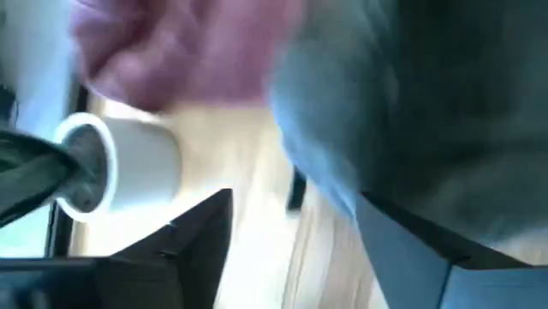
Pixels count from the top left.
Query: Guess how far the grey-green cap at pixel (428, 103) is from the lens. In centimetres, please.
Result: 17.4 centimetres or so.
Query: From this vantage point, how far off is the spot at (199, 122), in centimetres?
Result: Somewhere near 29.2 centimetres.
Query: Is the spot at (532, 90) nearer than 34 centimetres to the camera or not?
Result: yes
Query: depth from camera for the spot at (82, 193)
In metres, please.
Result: Close to 0.242 metres.
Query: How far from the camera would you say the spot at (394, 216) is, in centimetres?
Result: Roughly 8.2 centimetres.
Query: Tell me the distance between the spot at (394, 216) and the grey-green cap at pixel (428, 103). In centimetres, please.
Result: Just about 12.2 centimetres.
